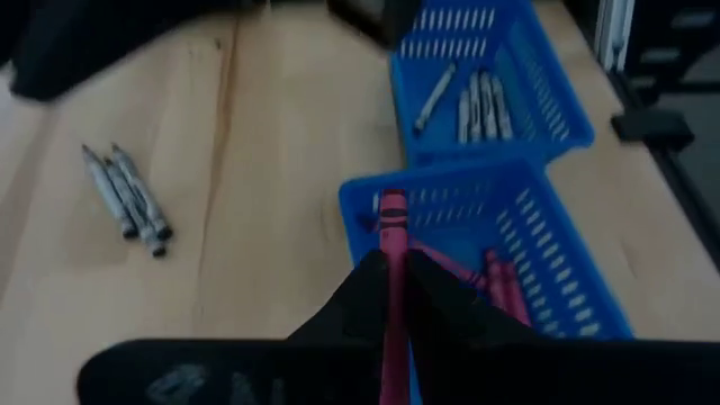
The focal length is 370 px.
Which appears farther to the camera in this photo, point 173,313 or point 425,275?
point 173,313

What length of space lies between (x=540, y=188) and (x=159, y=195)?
248mm

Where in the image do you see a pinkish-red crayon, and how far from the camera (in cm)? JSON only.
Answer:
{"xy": [393, 230], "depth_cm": 11.1}

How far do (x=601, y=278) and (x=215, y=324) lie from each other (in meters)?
0.208

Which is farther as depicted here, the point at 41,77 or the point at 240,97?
the point at 240,97

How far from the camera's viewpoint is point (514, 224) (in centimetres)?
22.6

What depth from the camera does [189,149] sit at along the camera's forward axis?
0.274 m

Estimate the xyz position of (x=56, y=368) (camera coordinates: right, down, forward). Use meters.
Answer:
(-0.169, 0.090, 0.200)

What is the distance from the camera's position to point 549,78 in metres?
0.259

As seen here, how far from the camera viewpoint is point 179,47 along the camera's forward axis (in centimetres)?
32.9

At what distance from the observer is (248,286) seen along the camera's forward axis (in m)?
0.225

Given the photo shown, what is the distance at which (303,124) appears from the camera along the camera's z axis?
11.38 inches

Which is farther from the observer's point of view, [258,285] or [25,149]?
[25,149]

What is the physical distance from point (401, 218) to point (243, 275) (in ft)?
0.492

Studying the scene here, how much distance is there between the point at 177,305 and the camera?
0.716 ft

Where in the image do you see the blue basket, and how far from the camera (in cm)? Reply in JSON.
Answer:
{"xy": [362, 214], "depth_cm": 20.6}

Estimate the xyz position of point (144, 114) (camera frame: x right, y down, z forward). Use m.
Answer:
(-0.175, -0.073, 0.290)

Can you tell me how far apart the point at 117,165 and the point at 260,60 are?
147 millimetres

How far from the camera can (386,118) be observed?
0.965ft
